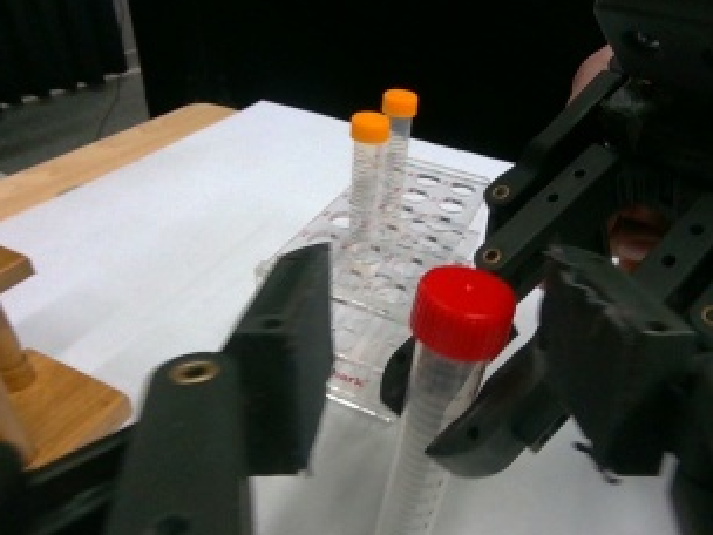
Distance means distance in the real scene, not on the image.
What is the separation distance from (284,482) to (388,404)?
0.126m

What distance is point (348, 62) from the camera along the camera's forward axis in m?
1.151

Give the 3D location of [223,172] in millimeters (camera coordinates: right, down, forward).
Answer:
(-120, -87, 475)

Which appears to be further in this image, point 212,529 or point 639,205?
point 639,205

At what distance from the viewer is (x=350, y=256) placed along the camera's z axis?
0.262m

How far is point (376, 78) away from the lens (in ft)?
3.675

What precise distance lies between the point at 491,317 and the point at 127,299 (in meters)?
0.287

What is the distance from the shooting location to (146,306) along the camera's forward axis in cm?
32.6

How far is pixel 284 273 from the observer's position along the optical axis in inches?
3.75

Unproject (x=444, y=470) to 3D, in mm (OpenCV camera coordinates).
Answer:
(22, 52, 128)

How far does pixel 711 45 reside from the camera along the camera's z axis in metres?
0.113

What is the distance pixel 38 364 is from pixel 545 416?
0.251 meters

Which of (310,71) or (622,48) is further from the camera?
(310,71)

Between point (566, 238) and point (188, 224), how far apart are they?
0.319m

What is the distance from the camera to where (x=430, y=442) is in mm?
120

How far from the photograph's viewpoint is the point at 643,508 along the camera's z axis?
228 millimetres

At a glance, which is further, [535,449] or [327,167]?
[327,167]

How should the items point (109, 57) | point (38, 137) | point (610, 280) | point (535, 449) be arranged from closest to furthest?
point (610, 280) < point (535, 449) < point (38, 137) < point (109, 57)

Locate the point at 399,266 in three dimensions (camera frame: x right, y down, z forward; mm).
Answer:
(22, -1, 258)

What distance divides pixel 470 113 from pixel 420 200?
0.770 metres

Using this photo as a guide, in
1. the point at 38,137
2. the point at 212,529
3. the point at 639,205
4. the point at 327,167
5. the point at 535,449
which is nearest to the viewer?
the point at 212,529

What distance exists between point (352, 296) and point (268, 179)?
266 mm

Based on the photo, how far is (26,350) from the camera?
273 mm
